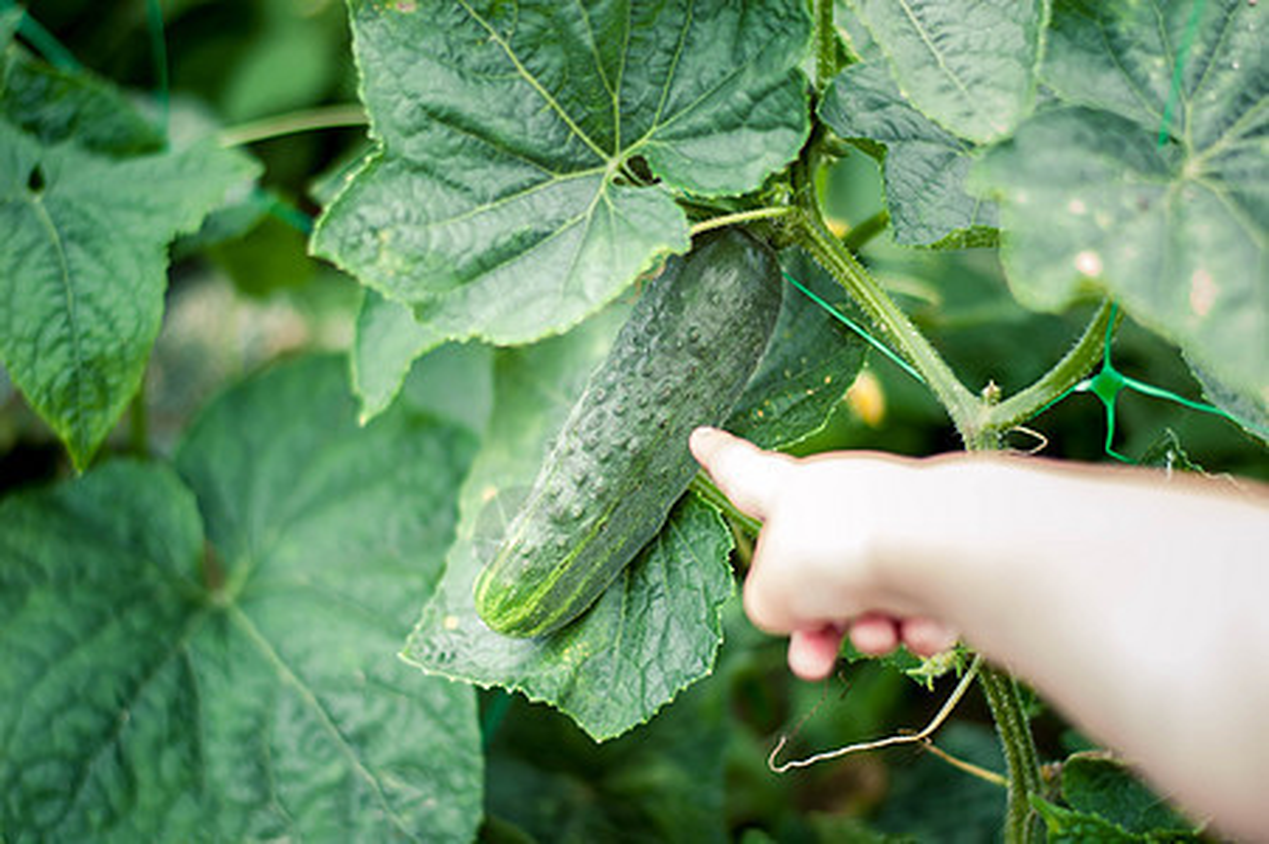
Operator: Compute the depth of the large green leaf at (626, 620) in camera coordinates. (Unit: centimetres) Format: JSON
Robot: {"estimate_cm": 44.0}
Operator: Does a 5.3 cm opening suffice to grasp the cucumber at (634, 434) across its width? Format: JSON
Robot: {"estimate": true}
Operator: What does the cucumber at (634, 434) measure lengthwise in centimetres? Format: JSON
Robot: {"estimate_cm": 11.2}
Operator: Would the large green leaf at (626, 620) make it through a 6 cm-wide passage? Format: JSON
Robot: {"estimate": false}
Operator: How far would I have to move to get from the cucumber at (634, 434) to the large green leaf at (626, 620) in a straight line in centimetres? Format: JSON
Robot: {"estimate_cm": 5.4}
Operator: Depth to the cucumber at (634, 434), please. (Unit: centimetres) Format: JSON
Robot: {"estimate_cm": 41.4}
